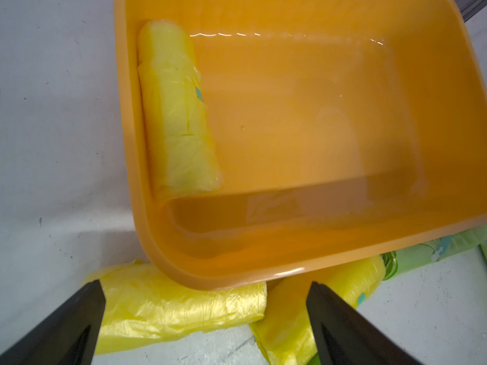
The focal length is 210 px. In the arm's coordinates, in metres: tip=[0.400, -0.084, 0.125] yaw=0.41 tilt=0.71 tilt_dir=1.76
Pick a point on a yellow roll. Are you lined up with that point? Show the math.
Yellow roll: at (179, 303)
Going straight down, the gripper lands at: (204, 279)
Offset right in the picture ≈ -0.015 m
Offset up in the picture ≈ -0.019 m
Picture right, in the arm's axes = (cos(yaw), sin(yaw)) = (cos(0.41), sin(0.41)) = (0.917, 0.399)
Picture up, in the arm's axes = (-sin(yaw), cos(yaw)) = (-0.399, 0.917)
Move = offset right * picture right + offset up * picture up = -0.015 * (0.917, 0.399) + (-0.019) * (-0.399, 0.917) = (-0.006, -0.023) m
New position = tip + move = (0.400, -0.084) + (-0.006, -0.023) = (0.394, -0.107) m
Length of the move = sqrt((-0.006)^2 + (-0.023)^2) = 0.024 m
Lined up (within 0.02 m)? 0.024 >= 0.02, so no
